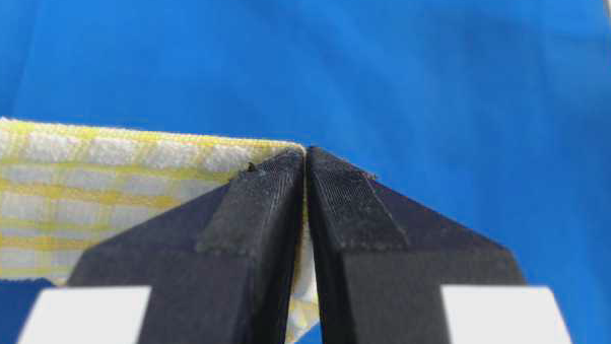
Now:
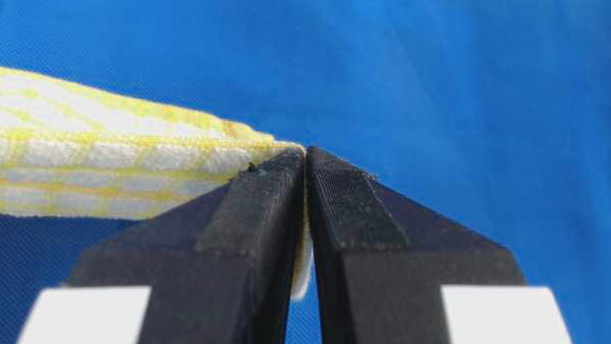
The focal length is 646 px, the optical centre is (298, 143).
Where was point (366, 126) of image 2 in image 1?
hidden
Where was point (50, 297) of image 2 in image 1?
on the gripper
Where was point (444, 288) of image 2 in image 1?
on the gripper
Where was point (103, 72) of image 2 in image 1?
hidden
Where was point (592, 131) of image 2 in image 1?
[591, 293]
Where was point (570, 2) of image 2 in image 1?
[570, 151]
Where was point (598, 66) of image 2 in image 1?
[598, 220]
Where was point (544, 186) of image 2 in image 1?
out of view
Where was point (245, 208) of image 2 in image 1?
on the gripper
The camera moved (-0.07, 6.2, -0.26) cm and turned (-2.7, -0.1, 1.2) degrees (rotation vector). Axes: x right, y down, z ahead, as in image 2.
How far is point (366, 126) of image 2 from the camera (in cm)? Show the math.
In image 1: hidden, so can't triangulate
Estimated depth ≈ 28.6 cm
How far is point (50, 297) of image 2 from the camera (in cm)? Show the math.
In image 1: it moves with the camera, so can't triangulate
Estimated depth ≈ 7.1 cm
